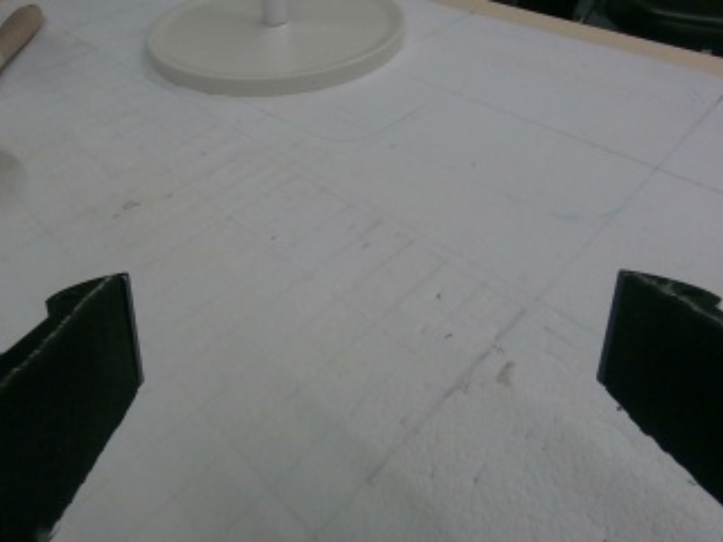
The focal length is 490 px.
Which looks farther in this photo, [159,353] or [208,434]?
[159,353]

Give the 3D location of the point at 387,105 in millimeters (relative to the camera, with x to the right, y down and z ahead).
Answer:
(16, -107, 320)

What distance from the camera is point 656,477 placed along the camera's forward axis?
6.23 inches

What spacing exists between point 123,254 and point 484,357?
167 millimetres

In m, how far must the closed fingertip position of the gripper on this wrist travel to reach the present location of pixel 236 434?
0.08

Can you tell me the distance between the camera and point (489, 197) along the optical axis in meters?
0.25

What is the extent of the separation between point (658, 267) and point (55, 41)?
0.48m

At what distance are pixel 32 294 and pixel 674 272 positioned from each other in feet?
0.91

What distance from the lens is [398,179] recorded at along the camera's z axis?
26.3 cm

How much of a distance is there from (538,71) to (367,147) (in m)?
0.15

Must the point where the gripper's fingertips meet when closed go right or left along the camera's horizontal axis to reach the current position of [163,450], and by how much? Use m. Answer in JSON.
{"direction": "left", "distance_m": 0.064}

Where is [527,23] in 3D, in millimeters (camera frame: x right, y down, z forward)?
(134, -201, 411)

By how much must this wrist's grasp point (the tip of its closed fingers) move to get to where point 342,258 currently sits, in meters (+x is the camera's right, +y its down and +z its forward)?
(-0.007, -0.012, 0.109)

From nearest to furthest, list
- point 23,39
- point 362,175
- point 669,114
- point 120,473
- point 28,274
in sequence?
point 120,473 → point 28,274 → point 362,175 → point 669,114 → point 23,39

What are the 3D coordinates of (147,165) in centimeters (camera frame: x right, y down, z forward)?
(-12.3, -6.1, 27.2)

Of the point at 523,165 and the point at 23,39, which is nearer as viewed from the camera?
the point at 523,165

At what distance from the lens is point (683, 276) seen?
217 mm

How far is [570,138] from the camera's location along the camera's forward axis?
29.0 cm

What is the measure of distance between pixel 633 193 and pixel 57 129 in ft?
1.11

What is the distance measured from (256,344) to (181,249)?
0.07m

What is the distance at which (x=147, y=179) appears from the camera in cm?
26.3

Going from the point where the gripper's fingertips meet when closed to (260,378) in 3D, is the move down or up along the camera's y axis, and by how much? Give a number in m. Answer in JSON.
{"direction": "down", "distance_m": 0.033}

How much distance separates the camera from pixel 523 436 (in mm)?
166

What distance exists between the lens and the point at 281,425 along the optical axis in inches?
6.54

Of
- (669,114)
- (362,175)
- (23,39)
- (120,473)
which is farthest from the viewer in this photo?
(23,39)

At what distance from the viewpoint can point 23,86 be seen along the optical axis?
1.129 ft
